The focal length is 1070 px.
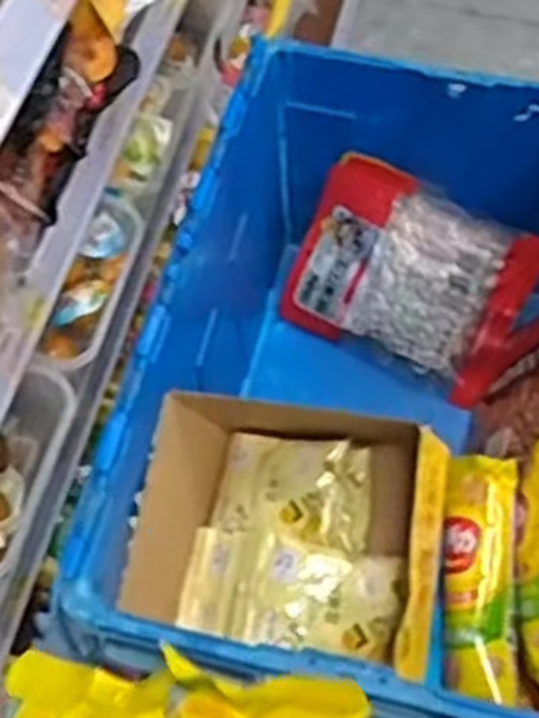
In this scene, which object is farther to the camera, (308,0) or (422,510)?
(308,0)

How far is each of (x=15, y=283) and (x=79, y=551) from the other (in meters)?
0.201

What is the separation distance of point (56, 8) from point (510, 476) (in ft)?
1.661

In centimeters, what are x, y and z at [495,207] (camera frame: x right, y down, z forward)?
(23.9, -16.0, 112.3)

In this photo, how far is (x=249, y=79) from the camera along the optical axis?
3.298 ft

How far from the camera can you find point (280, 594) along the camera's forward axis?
83.8cm

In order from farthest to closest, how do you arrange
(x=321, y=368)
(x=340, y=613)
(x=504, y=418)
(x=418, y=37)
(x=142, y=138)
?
(x=418, y=37) → (x=321, y=368) → (x=504, y=418) → (x=142, y=138) → (x=340, y=613)

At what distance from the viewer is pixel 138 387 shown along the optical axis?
82.3 centimetres

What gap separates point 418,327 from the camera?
1.135m

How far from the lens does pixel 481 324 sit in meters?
1.124

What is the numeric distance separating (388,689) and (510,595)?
0.177 metres

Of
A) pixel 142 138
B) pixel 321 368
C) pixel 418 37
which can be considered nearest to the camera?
pixel 142 138

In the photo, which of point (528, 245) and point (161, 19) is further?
point (528, 245)

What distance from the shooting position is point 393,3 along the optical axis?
2185 millimetres

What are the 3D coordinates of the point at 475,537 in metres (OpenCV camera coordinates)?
(0.162, 0.138, 0.873)

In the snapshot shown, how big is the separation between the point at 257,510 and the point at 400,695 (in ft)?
0.725

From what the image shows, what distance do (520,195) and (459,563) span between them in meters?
0.420

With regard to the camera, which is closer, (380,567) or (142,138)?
(380,567)

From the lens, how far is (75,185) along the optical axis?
0.782 meters

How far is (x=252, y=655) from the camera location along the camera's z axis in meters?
0.743

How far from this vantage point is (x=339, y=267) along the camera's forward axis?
1156mm

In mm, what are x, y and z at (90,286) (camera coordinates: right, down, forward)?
(-146, -59, 870)
